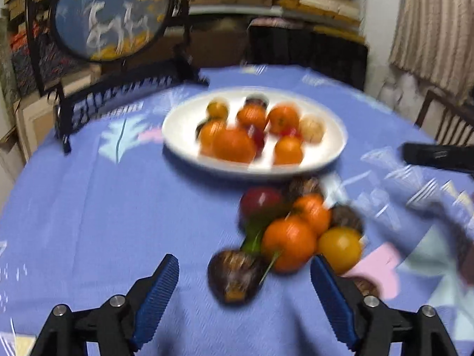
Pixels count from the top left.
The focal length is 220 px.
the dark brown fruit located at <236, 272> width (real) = 1.5 inches
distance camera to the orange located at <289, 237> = 5.9 inches
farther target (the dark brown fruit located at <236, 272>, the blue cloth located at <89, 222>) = the blue cloth
